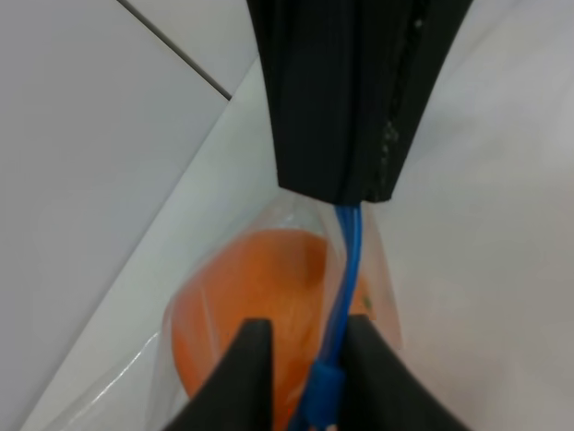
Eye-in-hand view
Operator: Please report the distance between the lens and the spot at (x=420, y=259).
(A) 15 inches
(B) 10 inches
(C) 7 inches
(D) 5 inches
Robot: B
Operator: What's the distance from my viewpoint to the spot at (x=7, y=292)?
(A) 15 inches
(B) 7 inches
(C) 10 inches
(D) 4 inches
Robot: A
Operator: I'd like the distance from the camera to the spot at (x=537, y=109).
(A) 17 inches
(B) 28 inches
(C) 10 inches
Robot: C
Operator: Depth reading at the spot at (x=531, y=181)?
(A) 17 inches
(B) 10 inches
Robot: B
Operator: When you look at this picture and think about how far things are from the camera, which would you say is nearer, the spot at (x=49, y=380) or the spot at (x=537, y=419)?
(A) the spot at (x=537, y=419)
(B) the spot at (x=49, y=380)
Robot: A
Operator: how far away is the spot at (x=272, y=65) from the camera in this shot
(A) 4 inches
(B) 2 inches
Robot: A
